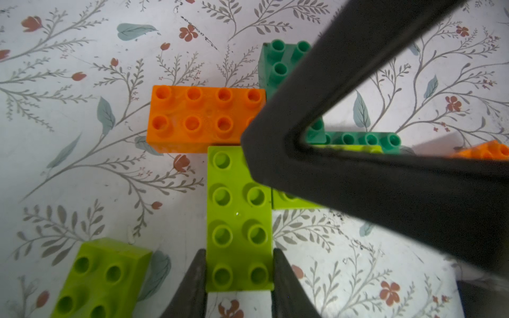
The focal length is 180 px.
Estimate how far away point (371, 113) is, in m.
0.143
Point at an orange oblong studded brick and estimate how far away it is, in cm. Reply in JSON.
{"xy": [197, 117], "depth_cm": 9.5}
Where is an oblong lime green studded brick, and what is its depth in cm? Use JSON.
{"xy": [239, 200], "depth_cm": 8.7}
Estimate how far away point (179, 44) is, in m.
0.147
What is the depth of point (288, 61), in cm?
10.6
